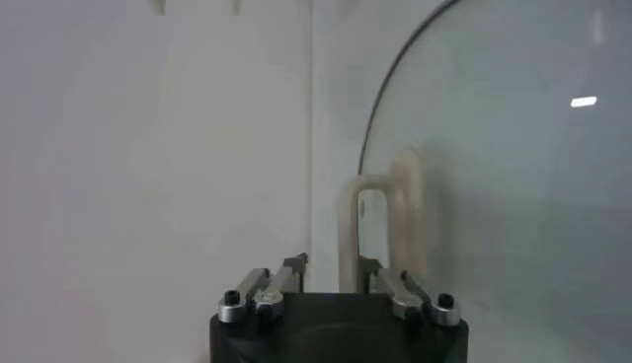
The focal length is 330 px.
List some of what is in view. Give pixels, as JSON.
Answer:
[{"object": "handle", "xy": [381, 198]}]

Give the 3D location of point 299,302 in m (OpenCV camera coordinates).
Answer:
(-0.009, 0.060, 0.163)

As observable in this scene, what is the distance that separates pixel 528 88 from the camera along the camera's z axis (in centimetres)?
14.3

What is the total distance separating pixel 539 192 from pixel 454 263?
2.82 inches

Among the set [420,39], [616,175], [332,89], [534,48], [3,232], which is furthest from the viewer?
[3,232]

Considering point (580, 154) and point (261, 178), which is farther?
point (261, 178)

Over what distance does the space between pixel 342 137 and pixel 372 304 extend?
257mm

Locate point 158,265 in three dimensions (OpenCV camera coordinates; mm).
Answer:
(-264, 137, 536)

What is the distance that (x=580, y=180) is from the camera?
0.406 feet

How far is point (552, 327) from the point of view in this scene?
0.137 metres

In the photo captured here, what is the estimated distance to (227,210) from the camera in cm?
54.8

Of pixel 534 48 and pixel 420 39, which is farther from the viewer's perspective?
pixel 420 39

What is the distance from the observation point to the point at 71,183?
499 millimetres

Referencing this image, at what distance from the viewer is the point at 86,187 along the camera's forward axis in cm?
50.4

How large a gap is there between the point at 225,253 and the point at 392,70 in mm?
422

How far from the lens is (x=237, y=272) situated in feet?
1.843

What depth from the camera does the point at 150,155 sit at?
0.517m

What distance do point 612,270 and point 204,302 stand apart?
1.840 feet
